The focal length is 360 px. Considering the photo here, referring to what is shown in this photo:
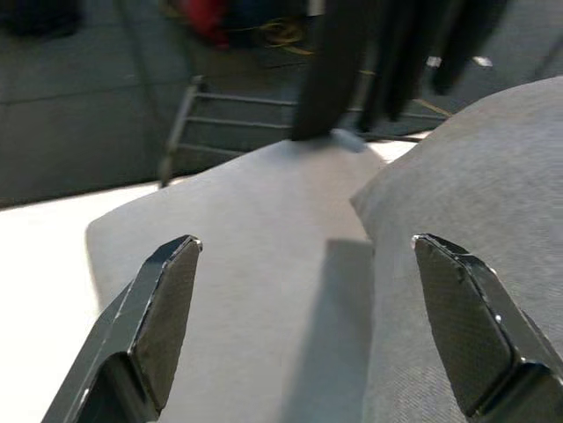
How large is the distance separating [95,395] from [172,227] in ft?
1.620

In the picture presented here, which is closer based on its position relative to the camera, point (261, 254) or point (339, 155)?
point (261, 254)

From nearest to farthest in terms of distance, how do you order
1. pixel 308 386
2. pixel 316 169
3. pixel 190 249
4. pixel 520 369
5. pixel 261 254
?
pixel 520 369 → pixel 190 249 → pixel 308 386 → pixel 261 254 → pixel 316 169

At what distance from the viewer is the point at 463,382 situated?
83mm

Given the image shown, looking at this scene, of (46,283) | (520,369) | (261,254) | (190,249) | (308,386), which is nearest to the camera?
(520,369)

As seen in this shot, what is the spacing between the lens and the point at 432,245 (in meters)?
0.102

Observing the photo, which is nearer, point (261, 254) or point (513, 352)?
point (513, 352)

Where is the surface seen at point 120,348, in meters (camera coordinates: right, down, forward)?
(-0.030, 0.026, 0.066)

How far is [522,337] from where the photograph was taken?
0.226 ft

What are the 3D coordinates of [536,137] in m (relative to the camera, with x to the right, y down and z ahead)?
(0.164, -0.046, 0.231)

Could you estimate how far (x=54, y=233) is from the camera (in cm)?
89.4

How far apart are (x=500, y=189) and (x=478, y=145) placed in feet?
0.191

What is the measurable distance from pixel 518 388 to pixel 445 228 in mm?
177

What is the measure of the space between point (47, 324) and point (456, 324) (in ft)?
3.028

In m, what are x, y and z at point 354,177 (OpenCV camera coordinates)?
(0.102, -0.045, 0.516)

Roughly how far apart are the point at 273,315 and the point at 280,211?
136 mm

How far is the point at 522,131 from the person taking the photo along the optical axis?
0.244m

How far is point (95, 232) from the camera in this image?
54.9 cm

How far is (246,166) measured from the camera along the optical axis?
0.594 meters

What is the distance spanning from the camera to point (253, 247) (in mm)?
452

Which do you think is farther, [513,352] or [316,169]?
[316,169]

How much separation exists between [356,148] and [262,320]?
1.109ft

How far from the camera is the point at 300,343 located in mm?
363
